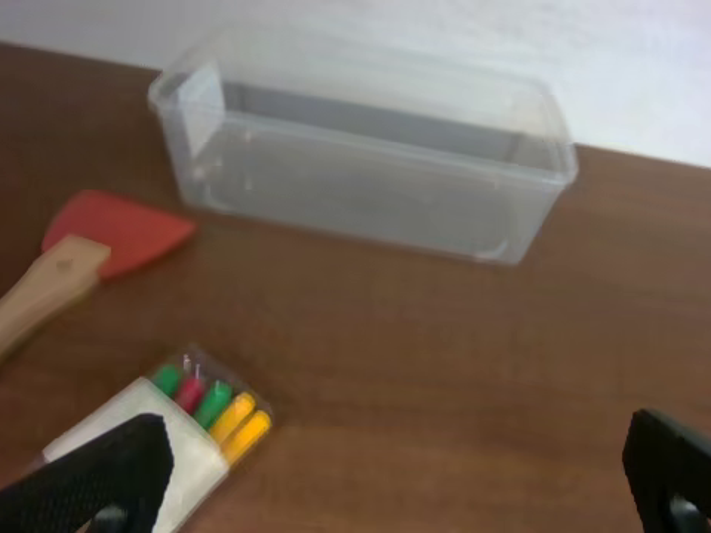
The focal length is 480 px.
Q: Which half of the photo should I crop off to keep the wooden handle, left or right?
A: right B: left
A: A
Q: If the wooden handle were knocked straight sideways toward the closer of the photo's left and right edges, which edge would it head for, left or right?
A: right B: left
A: B
